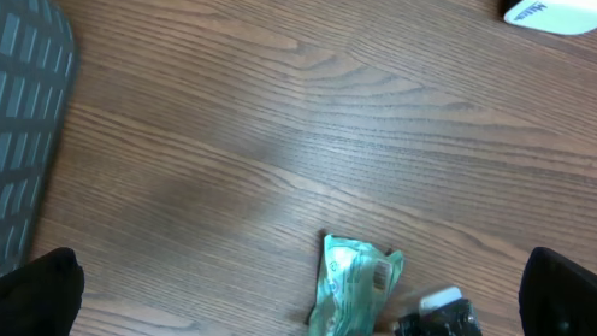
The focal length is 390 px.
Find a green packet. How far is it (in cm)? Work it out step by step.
Location: (360, 272)
Endpoints: (316, 292), (381, 308)
Size in pixels = √((381 − 316)² + (308 − 292)²) = 67 px
True size ≈ 5.9 cm
Depth = focal length × true size ÷ size in pixels = 390 × 5.9 ÷ 67 = 34.3 cm
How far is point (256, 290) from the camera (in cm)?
37.1
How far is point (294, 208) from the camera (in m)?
0.376
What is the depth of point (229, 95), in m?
0.373
